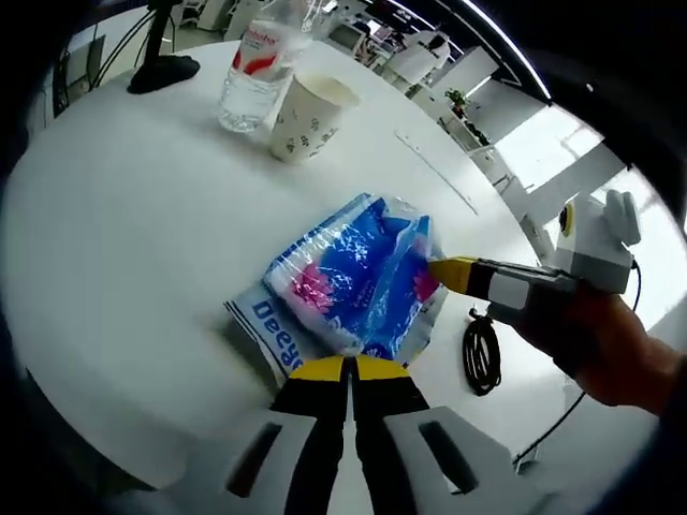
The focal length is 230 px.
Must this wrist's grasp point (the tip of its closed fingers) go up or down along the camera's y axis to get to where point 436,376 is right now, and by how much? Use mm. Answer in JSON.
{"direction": "down", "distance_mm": 70}

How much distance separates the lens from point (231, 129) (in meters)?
0.18

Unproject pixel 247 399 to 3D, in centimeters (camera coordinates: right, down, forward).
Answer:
(-6.0, 8.4, 10.2)

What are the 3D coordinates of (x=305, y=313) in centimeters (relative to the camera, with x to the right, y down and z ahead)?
(-2.6, 3.3, 12.4)

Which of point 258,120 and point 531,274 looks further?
point 258,120

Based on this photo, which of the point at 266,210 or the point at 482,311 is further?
the point at 482,311

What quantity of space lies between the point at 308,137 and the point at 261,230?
89 mm

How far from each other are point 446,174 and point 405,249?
41.5 cm

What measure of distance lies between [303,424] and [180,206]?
15.4cm

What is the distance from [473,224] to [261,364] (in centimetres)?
48.3

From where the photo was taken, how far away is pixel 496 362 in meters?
0.26

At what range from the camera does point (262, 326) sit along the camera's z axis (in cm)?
10.6

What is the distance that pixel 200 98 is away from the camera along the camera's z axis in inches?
6.68

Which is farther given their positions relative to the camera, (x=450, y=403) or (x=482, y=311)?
(x=482, y=311)

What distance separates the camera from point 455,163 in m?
0.63

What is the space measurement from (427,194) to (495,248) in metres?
0.28

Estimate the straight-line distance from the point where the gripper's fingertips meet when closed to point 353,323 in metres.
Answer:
0.01

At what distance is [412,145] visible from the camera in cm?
44.2

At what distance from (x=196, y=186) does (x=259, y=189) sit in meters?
0.05

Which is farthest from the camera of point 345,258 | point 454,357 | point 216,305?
point 454,357

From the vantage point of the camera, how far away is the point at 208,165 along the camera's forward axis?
0.15m

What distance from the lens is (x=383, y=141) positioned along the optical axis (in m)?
0.36

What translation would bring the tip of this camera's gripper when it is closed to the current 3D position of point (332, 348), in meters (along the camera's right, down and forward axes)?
(-0.009, 0.004, 0.000)

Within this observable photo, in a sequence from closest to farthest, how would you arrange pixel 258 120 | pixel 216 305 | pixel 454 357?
pixel 216 305, pixel 258 120, pixel 454 357

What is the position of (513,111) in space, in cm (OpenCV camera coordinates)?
(352.7, -314.5, 318.7)

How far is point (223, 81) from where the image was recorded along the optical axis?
20.3cm

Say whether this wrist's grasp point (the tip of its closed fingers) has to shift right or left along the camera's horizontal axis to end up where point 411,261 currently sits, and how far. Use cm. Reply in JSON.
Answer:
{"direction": "right", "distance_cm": 5.1}
